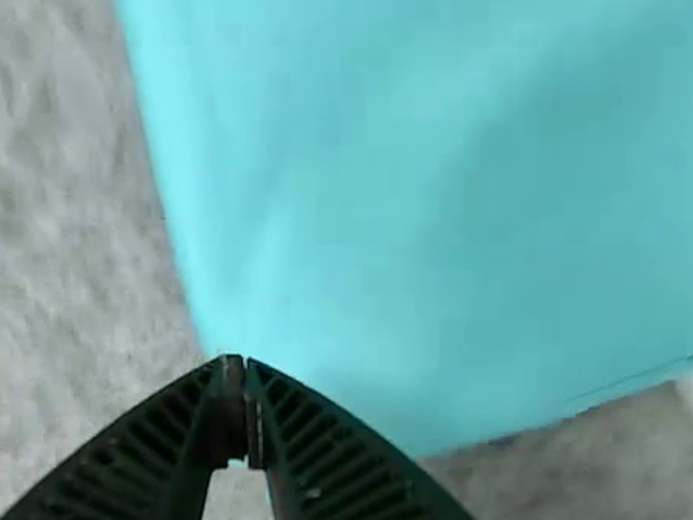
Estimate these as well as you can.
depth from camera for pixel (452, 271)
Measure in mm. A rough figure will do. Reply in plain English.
The camera depth at pixel (452, 271) is 181 mm.
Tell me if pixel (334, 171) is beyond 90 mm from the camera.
yes
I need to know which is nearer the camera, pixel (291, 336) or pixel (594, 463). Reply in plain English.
Of pixel (594, 463) and pixel (291, 336), the one nearer the lens is pixel (291, 336).
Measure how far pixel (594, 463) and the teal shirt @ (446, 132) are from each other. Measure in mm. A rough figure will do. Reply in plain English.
As the crow flies, pixel (594, 463) to the teal shirt @ (446, 132) is 101 mm.
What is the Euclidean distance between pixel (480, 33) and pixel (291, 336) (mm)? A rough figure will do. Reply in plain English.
Pixel (480, 33) and pixel (291, 336) are 88 mm apart.
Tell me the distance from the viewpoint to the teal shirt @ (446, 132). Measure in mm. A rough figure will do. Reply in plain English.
The teal shirt @ (446, 132) appears at a camera distance of 181 mm.
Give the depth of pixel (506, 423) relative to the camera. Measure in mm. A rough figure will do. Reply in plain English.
Measured from the camera, pixel (506, 423) is 186 mm away.
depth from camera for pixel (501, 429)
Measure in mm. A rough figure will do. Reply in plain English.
Relative to the camera, pixel (501, 429) sits at a depth of 186 mm.
